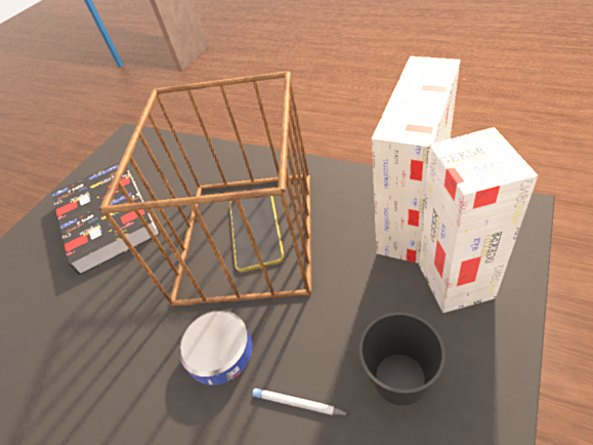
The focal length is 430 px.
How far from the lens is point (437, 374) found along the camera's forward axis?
0.411 metres

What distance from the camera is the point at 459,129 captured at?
6.870 feet

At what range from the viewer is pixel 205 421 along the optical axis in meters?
0.496

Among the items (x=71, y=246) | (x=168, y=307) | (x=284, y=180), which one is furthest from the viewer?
(x=71, y=246)

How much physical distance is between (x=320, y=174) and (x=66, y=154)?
2263 mm

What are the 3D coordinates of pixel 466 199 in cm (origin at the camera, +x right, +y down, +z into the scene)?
(15.5, -2.1, 38.0)

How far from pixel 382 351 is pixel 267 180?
1.189ft

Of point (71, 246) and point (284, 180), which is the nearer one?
point (284, 180)

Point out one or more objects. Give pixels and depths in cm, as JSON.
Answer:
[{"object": "phone", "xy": [261, 231], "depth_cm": 66.3}, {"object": "box", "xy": [471, 215], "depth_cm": 39.9}, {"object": "cup", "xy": [401, 356], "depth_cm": 50.2}]

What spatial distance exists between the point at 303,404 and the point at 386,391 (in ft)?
0.352

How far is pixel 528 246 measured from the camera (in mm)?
574

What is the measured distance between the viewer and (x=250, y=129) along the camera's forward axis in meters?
2.379

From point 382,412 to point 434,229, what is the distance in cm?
21.1

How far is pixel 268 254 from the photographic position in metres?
0.630

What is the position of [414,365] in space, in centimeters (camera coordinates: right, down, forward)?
(13.8, 16.6, 49.3)

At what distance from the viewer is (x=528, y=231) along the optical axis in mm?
591

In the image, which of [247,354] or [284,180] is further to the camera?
[247,354]

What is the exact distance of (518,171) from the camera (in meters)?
0.382
